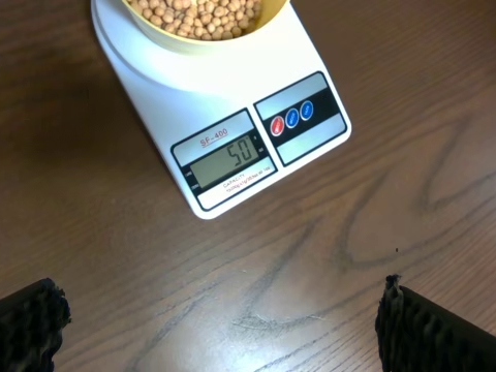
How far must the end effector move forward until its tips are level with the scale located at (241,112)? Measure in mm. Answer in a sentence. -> For the fingertips to be even with the scale located at (241,112), the arm must advance 183 mm.
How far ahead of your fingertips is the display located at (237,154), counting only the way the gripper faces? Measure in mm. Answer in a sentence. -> To be level with the display located at (237,154), the gripper must still advance 168 mm.
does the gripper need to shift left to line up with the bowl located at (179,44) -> Yes.
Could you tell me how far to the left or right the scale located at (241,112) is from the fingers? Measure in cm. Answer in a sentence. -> To be in line with the scale located at (241,112), the fingertips should slide 1.2 cm to the right.
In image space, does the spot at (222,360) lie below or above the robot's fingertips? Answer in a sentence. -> The spot at (222,360) appears below the robot's fingertips in the photo.
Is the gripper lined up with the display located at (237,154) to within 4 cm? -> Yes.
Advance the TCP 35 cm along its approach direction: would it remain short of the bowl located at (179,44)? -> No.
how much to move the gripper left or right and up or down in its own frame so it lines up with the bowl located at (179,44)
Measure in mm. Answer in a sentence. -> To center the bowl located at (179,44) on the tool axis, the gripper moves 27 mm to the left and 60 mm up.
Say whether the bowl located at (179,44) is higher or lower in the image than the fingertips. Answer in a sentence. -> In the image, the bowl located at (179,44) appears higher than the fingertips.
